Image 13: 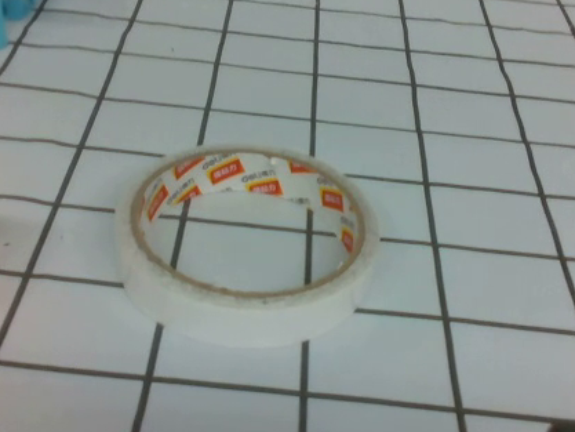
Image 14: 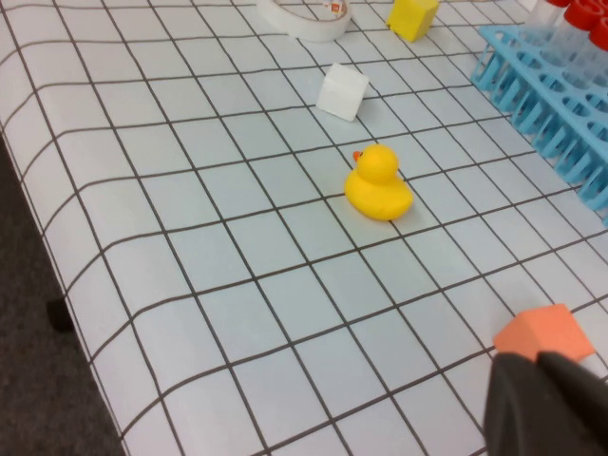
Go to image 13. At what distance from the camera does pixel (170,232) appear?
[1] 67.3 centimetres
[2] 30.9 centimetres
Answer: [2] 30.9 centimetres
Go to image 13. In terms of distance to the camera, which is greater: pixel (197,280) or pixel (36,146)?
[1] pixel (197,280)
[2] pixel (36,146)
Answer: [2] pixel (36,146)
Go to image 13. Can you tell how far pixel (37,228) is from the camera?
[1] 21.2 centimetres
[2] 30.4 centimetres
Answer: [2] 30.4 centimetres
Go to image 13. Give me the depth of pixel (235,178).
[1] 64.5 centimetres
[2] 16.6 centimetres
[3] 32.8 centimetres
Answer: [3] 32.8 centimetres
